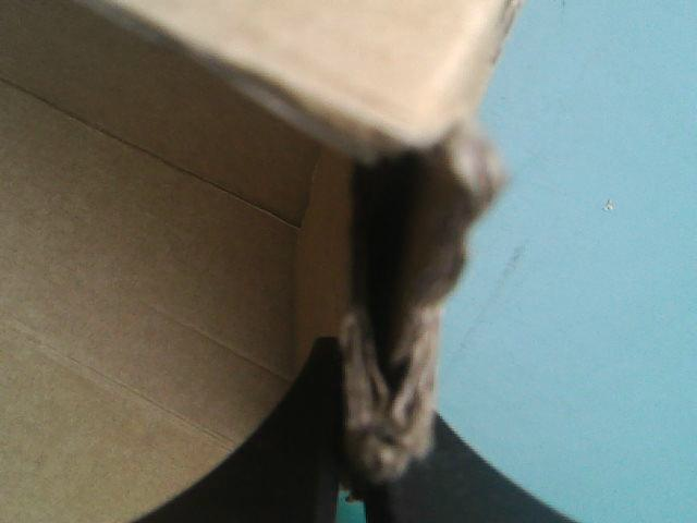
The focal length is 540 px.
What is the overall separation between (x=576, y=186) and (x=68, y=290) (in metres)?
0.269

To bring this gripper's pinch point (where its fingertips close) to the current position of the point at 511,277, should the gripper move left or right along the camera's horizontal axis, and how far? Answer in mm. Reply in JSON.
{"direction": "right", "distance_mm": 87}

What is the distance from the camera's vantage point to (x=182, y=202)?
0.878ft

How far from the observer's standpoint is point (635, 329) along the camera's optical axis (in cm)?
29.6

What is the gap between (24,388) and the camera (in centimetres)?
25.4

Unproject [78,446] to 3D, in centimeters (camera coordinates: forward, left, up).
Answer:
(25.3, 12.5, -9.8)

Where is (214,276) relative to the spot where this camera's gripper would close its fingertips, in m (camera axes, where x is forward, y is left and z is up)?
(0.142, 0.067, 0.013)

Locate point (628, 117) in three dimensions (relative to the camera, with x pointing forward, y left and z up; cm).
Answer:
(30.8, -16.0, 6.8)

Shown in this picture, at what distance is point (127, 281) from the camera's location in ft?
0.857

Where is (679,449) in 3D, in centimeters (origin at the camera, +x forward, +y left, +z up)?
(29.1, -17.8, -11.4)

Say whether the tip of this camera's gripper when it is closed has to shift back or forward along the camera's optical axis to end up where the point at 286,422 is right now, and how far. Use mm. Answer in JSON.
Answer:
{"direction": "back", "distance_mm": 38}

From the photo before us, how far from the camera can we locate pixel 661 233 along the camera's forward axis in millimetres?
303

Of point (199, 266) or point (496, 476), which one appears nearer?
point (496, 476)

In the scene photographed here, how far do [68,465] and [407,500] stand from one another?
245 mm

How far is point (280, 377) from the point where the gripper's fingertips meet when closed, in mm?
149

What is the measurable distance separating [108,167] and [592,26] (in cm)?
27.6

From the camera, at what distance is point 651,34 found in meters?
0.314

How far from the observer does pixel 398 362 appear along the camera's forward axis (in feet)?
0.334

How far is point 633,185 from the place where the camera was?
304 millimetres

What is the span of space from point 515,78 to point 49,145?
247 mm

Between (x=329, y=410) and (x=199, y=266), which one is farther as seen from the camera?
(x=199, y=266)

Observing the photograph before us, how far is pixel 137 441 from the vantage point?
256 mm

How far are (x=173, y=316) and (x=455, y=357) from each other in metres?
0.145

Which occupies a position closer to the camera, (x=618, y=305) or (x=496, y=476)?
(x=496, y=476)

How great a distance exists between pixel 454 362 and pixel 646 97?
187mm
